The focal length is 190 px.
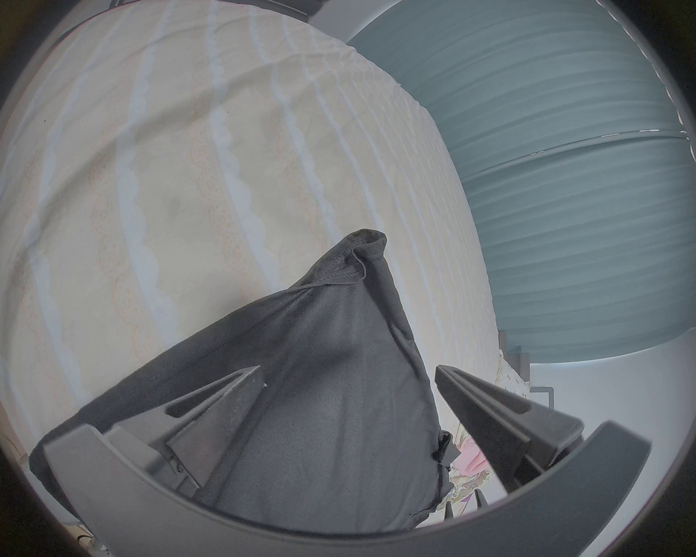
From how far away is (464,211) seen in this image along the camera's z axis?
72.8cm

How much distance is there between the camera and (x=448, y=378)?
0.249ft

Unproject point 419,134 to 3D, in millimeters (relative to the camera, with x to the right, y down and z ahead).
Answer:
(234, -466, 495)

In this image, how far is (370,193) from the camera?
232 millimetres

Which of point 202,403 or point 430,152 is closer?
point 202,403

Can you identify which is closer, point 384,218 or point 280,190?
point 280,190

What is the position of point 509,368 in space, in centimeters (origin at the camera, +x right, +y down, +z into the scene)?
(111.6, 61.9, 96.5)

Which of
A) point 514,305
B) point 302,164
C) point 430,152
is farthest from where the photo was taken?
point 514,305

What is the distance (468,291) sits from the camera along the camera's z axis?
522mm

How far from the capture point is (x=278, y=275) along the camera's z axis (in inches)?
5.37

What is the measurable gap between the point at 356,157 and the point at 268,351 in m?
0.246

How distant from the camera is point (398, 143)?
1.122 feet

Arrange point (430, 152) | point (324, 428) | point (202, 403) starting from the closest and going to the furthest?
point (202, 403) < point (324, 428) < point (430, 152)

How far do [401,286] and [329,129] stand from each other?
225 mm

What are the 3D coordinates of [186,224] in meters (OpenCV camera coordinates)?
(-0.104, -0.035, 0.096)

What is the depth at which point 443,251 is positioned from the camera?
1.304 feet

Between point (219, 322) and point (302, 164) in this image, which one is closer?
point (219, 322)

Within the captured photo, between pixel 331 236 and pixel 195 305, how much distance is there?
126 millimetres

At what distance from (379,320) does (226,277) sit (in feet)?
0.498

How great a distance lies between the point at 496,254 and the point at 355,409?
149.1 centimetres

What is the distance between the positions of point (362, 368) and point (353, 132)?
1.006 ft

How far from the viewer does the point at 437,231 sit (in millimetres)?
390

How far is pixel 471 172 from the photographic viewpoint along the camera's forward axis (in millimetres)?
1014
